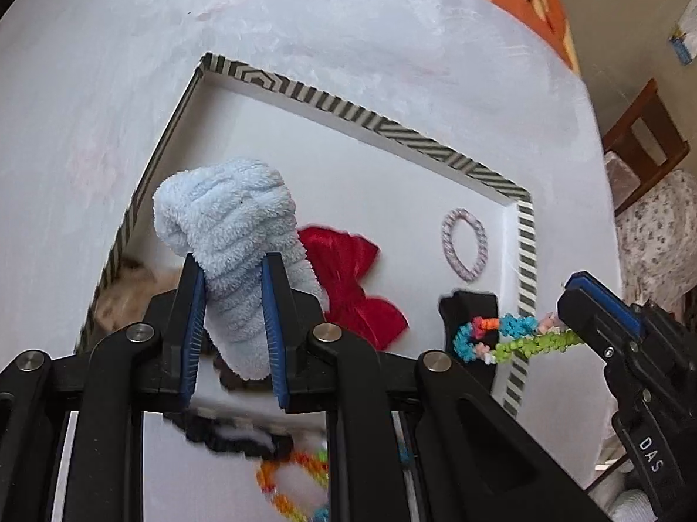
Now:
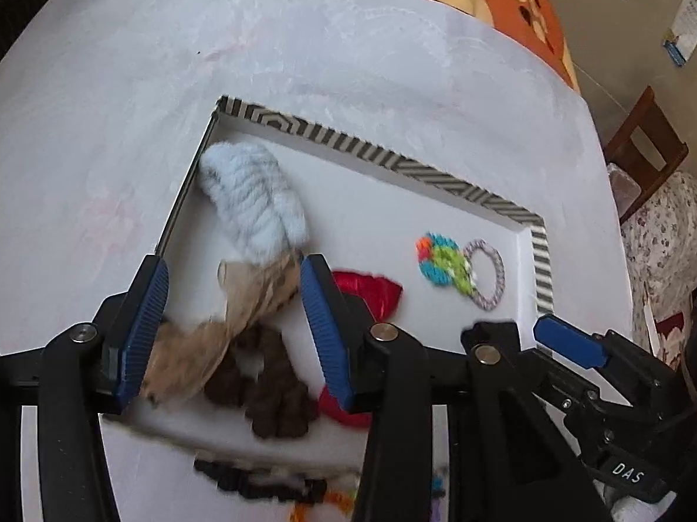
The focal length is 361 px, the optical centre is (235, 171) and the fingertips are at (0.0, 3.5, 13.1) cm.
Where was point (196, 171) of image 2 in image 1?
[176, 124]
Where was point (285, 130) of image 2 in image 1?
[268, 88]
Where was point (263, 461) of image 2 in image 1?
[228, 412]
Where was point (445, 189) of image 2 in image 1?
[428, 155]
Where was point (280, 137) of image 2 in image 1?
[262, 95]
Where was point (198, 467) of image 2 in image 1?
[167, 416]
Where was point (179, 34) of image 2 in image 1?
out of view
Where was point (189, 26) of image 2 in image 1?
out of view
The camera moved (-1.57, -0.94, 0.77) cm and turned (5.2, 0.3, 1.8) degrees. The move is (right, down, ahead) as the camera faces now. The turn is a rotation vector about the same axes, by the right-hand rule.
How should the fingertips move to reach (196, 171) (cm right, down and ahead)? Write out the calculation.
In image 1: (176, 124)
Lens distortion: small
Without the rotation = (176, 124) rotated by (-5.2, -0.3, -1.8) degrees = (174, 159)
Disparity in x = 174 − 196 = -22 px
Pixels from centre = 174 − 235 = -61 px
Depth = (focal length × move right − pixels from centre × move ahead) / disparity = (361 × (-1.57) − (-61) × 0.77) / (-22) = (-566.77 − (-46.97)) / (-22) = -519.8 / (-22) = 23.6 cm
Right of the camera = (x − centre x) × depth / focal length = (196 − 235) × 23.6 / 361 = -2.5 cm
Down from the camera = (y − centre y) × depth / focal length = (171 − 171) × 23.6 / 361 = 0.0 cm
Offset = (right, down, depth) − fingertips = (-2.5, 0.0, 23.6) − (0.0, 3.5, 13.1) = (-2.5, -3.5, 10.5) cm
Between the fingers? no
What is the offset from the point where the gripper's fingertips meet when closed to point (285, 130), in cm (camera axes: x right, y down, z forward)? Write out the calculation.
In image 1: (268, 88)
Lens distortion: small
Without the rotation = (268, 88) rotated by (-5.2, -0.3, -1.8) degrees = (263, 121)
Disparity in x = 263 − 285 = -22 px
Pixels from centre = 263 − 235 = 28 px
Depth = (focal length × move right − pixels from centre × move ahead) / disparity = (361 × (-1.57) − 28 × 0.77) / (-22) = (-566.77 − 21.56) / (-22) = -588.33 / (-22) = 26.7 cm
Right of the camera = (x − centre x) × depth / focal length = (285 − 235) × 26.7 / 361 = 3.7 cm
Down from the camera = (y − centre y) × depth / focal length = (130 − 171) × 26.7 / 361 = -3.0 cm
Offset = (right, down, depth) − fingertips = (3.7, -3.0, 26.7) − (0.0, 3.5, 13.1) = (3.7, -6.5, 13.6) cm
Between the fingers? no
